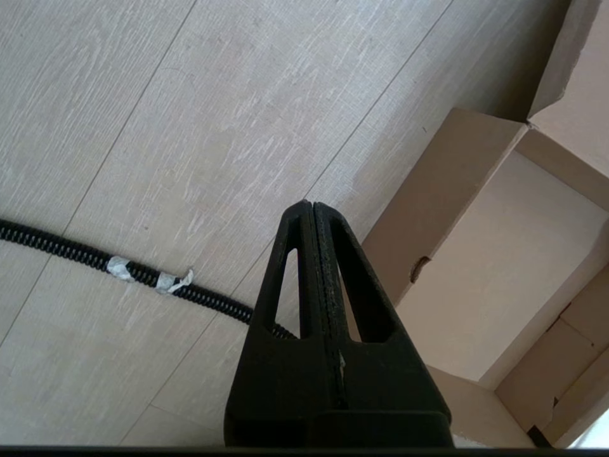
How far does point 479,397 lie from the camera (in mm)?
590

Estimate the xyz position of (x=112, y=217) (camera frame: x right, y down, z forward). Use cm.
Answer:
(-22.1, -1.3, 45.3)

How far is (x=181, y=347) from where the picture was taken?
0.532 meters

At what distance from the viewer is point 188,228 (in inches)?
18.60

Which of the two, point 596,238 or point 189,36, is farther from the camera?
point 596,238

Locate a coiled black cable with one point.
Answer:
(47, 244)

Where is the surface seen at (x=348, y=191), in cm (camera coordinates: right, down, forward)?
(4.9, -4.3, 48.5)

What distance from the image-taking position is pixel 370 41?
427mm

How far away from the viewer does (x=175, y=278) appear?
48.0 cm

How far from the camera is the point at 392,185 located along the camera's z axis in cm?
49.1

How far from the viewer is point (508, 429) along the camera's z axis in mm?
553

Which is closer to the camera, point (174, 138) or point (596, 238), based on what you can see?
point (174, 138)

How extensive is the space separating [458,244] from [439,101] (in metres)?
0.179

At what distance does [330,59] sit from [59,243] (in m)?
0.359

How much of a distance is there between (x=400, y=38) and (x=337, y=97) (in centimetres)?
8.6

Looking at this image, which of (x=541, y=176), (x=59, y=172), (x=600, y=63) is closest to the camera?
(x=600, y=63)

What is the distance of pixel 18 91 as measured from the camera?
391 mm

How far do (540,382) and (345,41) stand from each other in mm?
525
